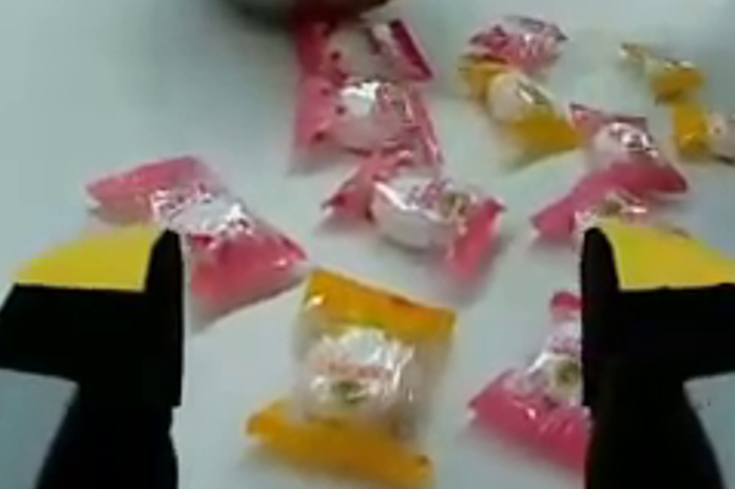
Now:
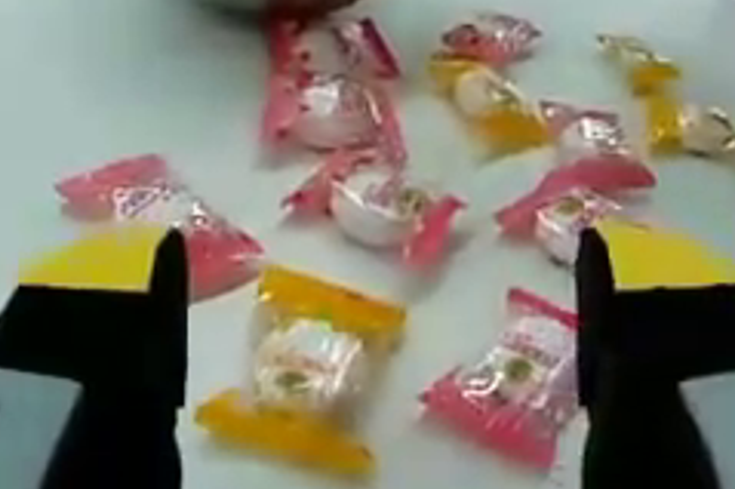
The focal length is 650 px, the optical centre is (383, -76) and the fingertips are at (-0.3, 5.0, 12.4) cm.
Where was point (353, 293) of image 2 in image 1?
[399, 297]
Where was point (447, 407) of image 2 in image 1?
[497, 413]
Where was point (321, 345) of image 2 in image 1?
[374, 353]
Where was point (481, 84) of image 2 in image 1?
[513, 87]
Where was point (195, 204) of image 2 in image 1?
[236, 207]
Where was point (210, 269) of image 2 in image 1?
[251, 273]
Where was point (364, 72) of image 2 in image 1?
[397, 73]
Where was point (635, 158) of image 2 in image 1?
[666, 162]
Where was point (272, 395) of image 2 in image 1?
[325, 403]
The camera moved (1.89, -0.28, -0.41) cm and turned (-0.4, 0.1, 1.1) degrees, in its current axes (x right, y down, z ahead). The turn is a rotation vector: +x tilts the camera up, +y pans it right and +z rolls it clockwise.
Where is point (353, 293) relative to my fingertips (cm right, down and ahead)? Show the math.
In image 1: (399, 297)
Lens distortion: too large to triangulate
Depth: about 20.1 cm
Right of the camera: about -1.1 cm
Down from the camera: about 12.9 cm
From the fingertips = (right, down, depth) - fingertips = (-1.1, 12.9, 20.1) - (-0.3, 5.0, 12.4) = (-0.8, 7.9, 7.7) cm
Between the fingers? no
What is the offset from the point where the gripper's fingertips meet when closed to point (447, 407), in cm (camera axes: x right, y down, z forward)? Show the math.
In image 1: (497, 413)
Lens distortion: too large to triangulate
Depth: about 16.6 cm
Right of the camera: about 2.0 cm
Down from the camera: about 15.5 cm
From the fingertips = (right, down, depth) - fingertips = (2.0, 15.5, 16.6) - (-0.3, 5.0, 12.4) = (2.3, 10.5, 4.2) cm
Between the fingers? no
